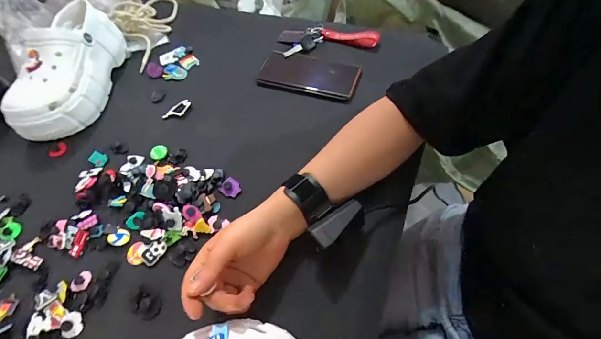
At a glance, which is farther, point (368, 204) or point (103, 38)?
point (103, 38)

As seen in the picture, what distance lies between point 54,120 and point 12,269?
21.3cm

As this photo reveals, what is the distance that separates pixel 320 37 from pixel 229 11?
238mm

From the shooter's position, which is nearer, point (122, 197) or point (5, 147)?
point (122, 197)

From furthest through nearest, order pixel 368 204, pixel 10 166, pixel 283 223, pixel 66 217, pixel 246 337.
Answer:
pixel 10 166
pixel 66 217
pixel 368 204
pixel 283 223
pixel 246 337

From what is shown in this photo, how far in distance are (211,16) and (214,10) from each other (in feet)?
0.05

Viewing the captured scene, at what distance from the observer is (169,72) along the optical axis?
0.54m

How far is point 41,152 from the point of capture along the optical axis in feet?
1.58

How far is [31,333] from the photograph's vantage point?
340 mm

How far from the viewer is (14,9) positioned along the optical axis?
2.150 feet

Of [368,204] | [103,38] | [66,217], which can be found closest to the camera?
[368,204]

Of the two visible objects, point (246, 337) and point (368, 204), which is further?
point (368, 204)

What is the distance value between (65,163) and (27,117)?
0.08 meters

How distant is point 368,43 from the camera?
1.683 ft

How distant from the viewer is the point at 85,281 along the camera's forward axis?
36.9 centimetres

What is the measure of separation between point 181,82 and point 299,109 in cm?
22.1

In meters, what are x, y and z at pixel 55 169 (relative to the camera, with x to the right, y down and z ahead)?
(-0.373, 0.000, 0.463)

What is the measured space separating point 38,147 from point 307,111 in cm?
43.5

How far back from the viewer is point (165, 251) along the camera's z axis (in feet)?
1.23

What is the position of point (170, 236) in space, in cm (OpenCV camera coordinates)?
(-16.5, 8.5, 38.5)

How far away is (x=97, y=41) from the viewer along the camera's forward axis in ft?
1.69

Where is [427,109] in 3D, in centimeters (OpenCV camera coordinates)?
(15.5, -7.3, 37.0)

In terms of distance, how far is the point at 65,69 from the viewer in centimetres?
46.0
